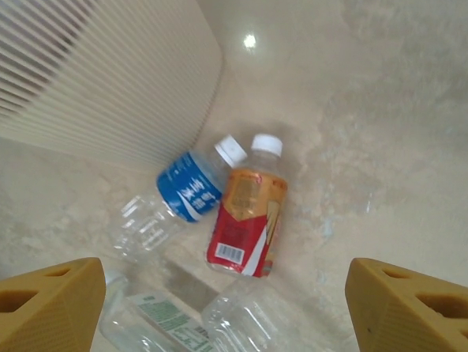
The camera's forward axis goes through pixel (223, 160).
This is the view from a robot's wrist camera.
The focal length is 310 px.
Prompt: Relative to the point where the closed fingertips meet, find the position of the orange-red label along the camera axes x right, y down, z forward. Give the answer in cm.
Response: 1.8, 2.8, 17.0

